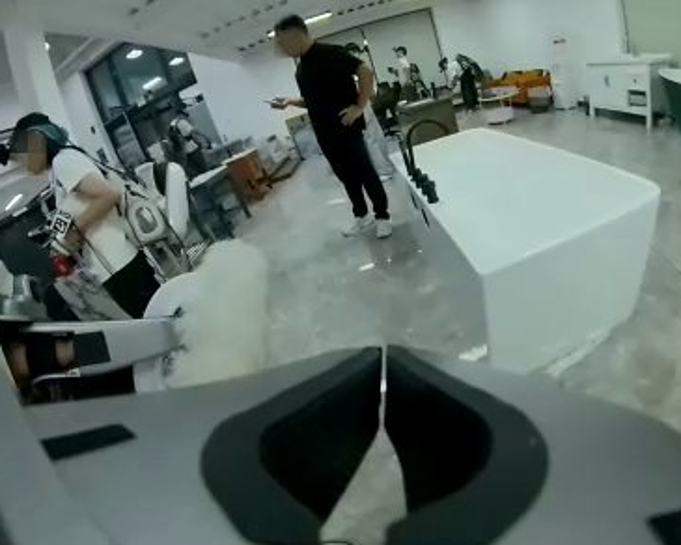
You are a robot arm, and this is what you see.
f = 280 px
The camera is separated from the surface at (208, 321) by 0.18 m.
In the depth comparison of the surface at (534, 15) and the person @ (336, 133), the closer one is the person @ (336, 133).
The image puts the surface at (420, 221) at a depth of 1.42 m.
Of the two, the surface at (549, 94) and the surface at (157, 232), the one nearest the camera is the surface at (157, 232).
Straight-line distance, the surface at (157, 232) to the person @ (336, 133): 1.32 m.
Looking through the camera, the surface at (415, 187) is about 1.23 m away.
